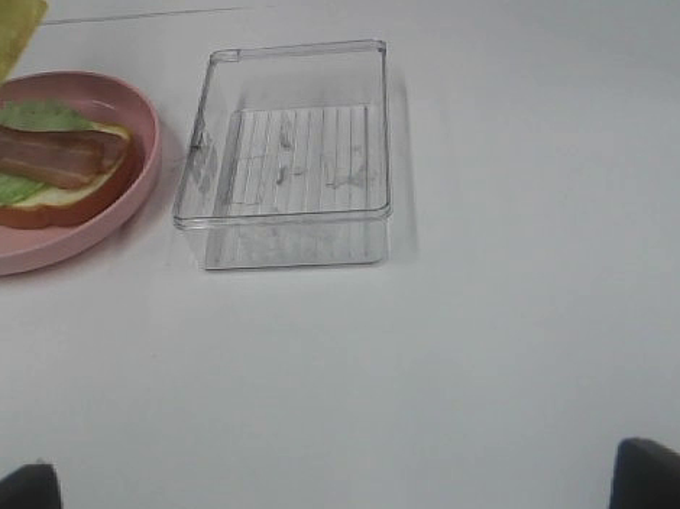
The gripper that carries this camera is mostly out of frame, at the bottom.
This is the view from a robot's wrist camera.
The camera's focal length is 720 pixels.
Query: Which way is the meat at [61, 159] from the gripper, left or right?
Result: left
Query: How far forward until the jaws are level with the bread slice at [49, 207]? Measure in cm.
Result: 38.2
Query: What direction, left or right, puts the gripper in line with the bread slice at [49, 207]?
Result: left
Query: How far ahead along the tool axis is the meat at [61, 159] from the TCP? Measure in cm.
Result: 40.7
